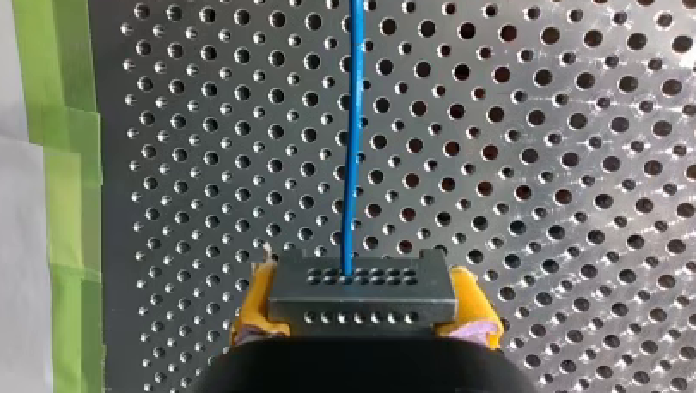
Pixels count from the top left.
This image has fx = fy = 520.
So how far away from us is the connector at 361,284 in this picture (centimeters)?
I'd estimate 12 cm.
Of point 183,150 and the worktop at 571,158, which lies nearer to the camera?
The worktop at 571,158 sits closer.
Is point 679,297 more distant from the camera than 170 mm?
Yes.
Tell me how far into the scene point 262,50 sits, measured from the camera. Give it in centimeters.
I'd estimate 29 cm.
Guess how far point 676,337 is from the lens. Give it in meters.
The depth is 0.28 m.
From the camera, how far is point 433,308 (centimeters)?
I'd say 11 cm.
